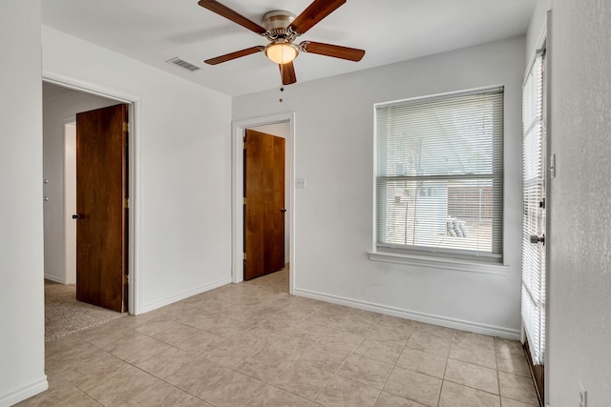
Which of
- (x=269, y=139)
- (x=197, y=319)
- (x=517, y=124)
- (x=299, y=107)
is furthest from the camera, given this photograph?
(x=269, y=139)

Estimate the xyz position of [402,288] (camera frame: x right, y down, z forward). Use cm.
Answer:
(96, 84, 310)

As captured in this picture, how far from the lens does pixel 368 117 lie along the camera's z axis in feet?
10.6

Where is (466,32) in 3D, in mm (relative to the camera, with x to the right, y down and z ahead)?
(1301, -1382, 2523)

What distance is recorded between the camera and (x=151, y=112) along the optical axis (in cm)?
327

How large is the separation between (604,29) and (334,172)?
2.59 metres

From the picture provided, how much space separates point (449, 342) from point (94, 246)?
12.0ft

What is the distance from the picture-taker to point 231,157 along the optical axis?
4.27 m

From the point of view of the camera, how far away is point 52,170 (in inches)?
169

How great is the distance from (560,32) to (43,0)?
3.14m

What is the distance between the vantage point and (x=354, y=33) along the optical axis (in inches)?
101

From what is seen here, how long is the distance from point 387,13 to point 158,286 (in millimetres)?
3347

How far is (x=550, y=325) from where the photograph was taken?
1.59m

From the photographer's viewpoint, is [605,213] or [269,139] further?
[269,139]

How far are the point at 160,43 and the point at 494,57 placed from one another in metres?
2.88

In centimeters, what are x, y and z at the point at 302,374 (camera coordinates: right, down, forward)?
(-2, 117, 213)

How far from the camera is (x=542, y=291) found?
1.79 meters

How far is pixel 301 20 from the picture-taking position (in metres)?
1.98

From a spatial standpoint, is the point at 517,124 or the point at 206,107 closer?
the point at 517,124

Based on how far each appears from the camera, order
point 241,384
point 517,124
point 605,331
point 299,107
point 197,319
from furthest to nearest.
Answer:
point 299,107 > point 197,319 > point 517,124 > point 241,384 > point 605,331

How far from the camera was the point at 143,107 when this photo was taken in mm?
3195

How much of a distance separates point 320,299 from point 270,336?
1020 millimetres

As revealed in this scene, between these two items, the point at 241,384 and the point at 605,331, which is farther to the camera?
the point at 241,384
